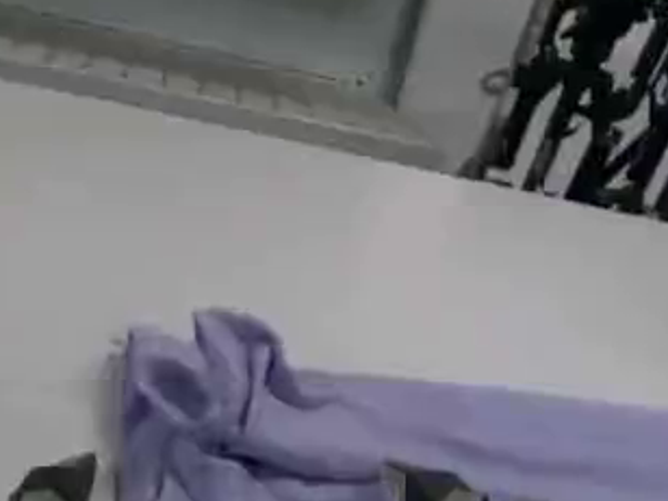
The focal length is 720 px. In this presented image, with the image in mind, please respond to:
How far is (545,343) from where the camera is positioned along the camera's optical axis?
16.46 inches

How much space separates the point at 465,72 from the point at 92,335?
0.954 m

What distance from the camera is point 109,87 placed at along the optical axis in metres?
0.990

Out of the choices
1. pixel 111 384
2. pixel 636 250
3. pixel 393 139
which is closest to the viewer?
pixel 111 384

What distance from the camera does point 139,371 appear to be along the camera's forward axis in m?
0.242

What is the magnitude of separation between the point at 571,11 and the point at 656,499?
116.7 centimetres

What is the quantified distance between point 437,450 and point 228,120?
0.823 meters

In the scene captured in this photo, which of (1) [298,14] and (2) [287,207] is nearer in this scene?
(2) [287,207]

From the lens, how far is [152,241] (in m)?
0.392

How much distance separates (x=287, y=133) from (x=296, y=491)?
34.24 inches

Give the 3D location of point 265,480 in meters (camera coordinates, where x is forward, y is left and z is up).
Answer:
(0.223, 0.022, -0.073)

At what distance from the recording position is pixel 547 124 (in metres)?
1.280

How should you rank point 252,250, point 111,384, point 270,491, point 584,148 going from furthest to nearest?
point 584,148, point 252,250, point 111,384, point 270,491

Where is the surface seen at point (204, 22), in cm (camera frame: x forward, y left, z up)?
(133.0, 24.1, 41.9)

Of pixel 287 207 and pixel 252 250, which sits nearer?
pixel 252 250

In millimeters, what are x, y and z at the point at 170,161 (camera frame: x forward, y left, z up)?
(530, 123, 67)

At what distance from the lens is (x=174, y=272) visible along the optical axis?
363 millimetres

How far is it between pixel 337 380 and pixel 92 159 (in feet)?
0.930

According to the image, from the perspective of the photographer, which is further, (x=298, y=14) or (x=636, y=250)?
(x=298, y=14)

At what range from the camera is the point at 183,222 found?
427 millimetres

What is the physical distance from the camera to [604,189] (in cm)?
135.5

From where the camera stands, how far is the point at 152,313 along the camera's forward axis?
0.320 metres

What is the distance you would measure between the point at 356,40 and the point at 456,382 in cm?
114.8
